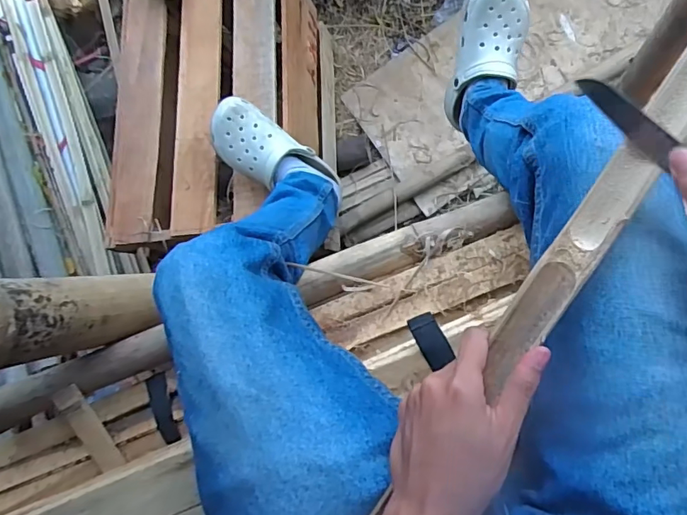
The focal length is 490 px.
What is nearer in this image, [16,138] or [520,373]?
[520,373]

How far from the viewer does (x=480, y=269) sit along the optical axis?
1.698 feet

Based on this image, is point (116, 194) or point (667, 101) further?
point (116, 194)

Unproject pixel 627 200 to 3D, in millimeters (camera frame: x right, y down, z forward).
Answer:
(189, -38, 303)

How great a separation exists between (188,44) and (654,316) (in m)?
0.968

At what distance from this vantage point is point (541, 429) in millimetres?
362

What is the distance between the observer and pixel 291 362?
40.6 centimetres

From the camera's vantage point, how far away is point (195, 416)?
409 millimetres

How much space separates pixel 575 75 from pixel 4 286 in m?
1.208

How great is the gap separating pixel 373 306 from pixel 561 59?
0.969 m

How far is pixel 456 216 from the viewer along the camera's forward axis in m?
0.538

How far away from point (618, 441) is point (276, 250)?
315mm

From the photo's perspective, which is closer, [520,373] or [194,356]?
[520,373]

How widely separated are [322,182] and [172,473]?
43.0 cm

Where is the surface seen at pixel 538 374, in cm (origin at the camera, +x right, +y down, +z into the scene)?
(13.0, 7.5, 32.2)

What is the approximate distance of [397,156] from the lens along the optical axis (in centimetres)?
121.7

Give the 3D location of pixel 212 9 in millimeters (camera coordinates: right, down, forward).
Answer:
(-261, -506, 958)

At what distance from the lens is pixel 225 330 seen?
0.408 m

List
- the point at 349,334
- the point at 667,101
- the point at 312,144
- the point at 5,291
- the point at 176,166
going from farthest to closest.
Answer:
the point at 312,144 → the point at 176,166 → the point at 349,334 → the point at 5,291 → the point at 667,101

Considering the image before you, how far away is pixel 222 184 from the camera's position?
938 millimetres

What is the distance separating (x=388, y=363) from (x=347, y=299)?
0.117m

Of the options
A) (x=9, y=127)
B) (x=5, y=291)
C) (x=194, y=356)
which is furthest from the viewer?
(x=9, y=127)

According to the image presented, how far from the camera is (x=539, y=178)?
38.2 centimetres
